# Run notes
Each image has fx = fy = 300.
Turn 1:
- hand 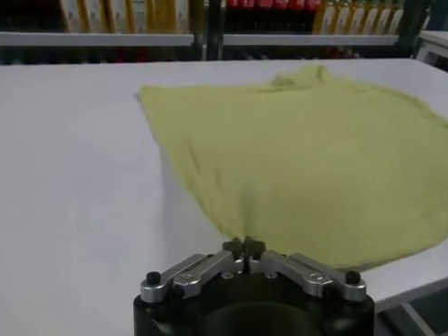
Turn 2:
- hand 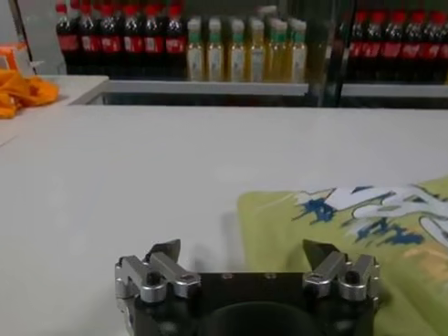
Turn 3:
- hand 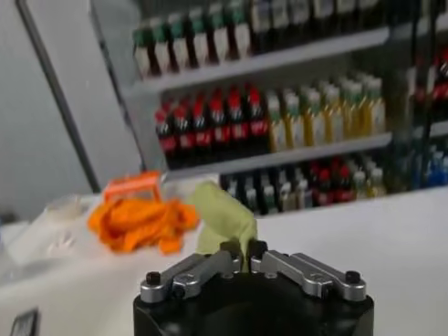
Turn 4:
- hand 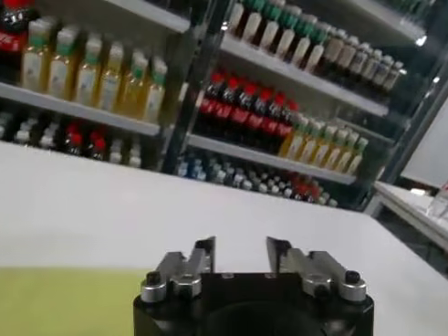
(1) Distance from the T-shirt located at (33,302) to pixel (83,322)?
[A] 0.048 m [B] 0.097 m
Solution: A
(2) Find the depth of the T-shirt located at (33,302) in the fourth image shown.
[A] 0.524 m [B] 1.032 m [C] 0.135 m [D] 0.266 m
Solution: D
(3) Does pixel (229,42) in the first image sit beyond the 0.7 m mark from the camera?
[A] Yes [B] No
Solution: A
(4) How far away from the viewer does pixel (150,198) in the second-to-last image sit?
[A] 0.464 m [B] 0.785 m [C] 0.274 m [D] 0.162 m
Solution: B
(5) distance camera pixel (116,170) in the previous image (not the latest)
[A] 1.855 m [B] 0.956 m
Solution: A
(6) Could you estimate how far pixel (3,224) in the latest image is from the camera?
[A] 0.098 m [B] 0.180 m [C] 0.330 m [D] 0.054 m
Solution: C
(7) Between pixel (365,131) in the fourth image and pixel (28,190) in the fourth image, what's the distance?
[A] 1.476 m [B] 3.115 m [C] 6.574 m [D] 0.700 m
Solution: A
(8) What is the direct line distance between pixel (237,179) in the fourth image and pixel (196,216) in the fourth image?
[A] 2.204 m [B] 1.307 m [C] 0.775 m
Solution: C
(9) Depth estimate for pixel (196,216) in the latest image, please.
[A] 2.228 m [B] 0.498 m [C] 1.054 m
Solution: B
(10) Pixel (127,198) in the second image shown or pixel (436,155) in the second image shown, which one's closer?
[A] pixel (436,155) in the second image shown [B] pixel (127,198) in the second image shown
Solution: B
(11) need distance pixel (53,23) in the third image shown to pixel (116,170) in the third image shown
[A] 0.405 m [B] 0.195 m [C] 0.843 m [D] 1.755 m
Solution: C
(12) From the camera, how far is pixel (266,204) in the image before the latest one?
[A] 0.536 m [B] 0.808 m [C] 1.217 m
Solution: C
